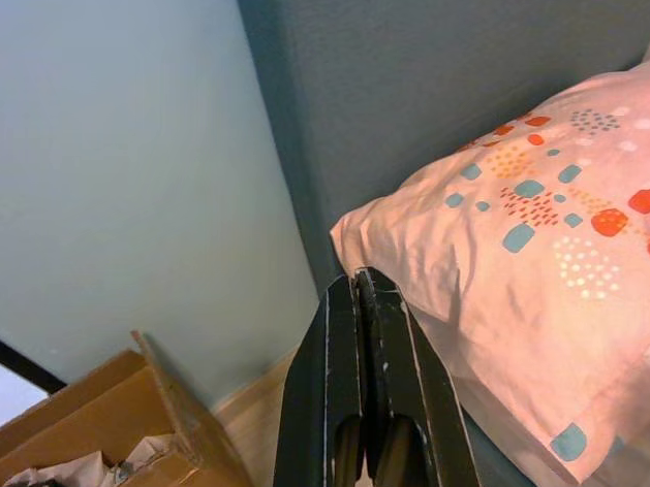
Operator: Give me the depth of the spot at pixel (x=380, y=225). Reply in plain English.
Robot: The distance from the camera to the spot at pixel (x=380, y=225) is 0.544 meters.
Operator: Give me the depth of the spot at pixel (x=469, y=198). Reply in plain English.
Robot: The distance from the camera to the spot at pixel (x=469, y=198) is 0.499 meters.
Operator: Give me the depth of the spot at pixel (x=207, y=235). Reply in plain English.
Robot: The distance from the camera to the spot at pixel (x=207, y=235) is 0.605 meters.
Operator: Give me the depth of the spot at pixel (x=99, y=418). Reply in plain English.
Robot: The distance from the camera to the spot at pixel (x=99, y=418) is 0.651 meters.
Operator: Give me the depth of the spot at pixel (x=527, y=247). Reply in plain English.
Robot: The distance from the camera to the spot at pixel (x=527, y=247) is 0.436 meters.
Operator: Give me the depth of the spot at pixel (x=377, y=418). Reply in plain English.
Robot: The distance from the camera to the spot at pixel (x=377, y=418) is 0.070 meters.
